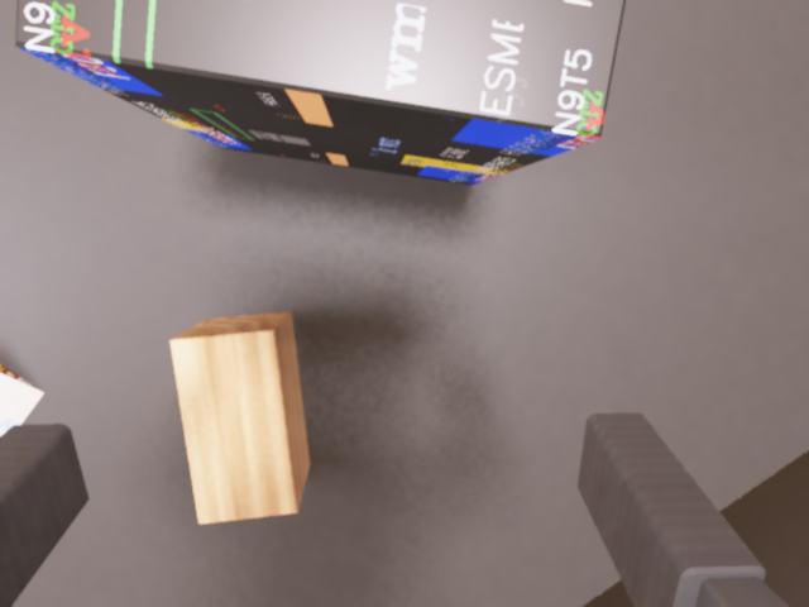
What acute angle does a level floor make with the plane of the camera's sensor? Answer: approx. 9°
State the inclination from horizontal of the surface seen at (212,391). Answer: approx. 0°
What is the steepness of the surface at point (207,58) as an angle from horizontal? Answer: approx. 0°
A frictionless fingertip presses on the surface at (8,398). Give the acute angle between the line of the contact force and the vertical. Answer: approx. 17°
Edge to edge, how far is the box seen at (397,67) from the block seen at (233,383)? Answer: approx. 6.2 centimetres
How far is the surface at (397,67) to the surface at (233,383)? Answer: approx. 13.2 centimetres
